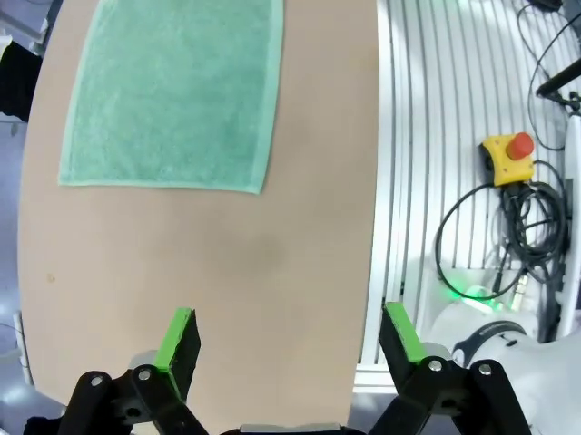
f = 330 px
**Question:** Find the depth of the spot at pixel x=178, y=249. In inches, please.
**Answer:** 16.6

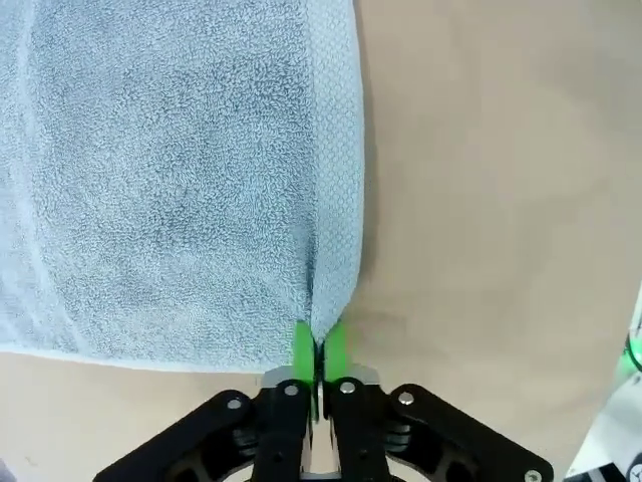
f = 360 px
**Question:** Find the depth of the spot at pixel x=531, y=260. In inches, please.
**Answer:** 5.4

